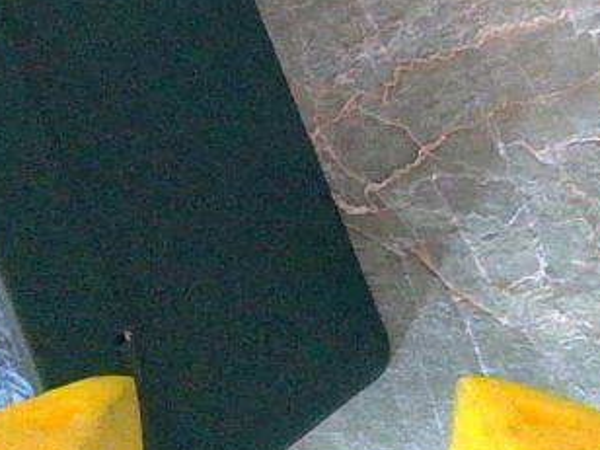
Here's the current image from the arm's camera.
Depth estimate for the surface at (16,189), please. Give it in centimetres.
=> 12.4
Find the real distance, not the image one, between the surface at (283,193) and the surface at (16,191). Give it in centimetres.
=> 5.7
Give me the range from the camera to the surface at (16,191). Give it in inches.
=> 4.9
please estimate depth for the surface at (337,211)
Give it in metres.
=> 0.170
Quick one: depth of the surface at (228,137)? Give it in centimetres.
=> 15.5
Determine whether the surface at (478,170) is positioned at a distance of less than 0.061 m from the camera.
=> No
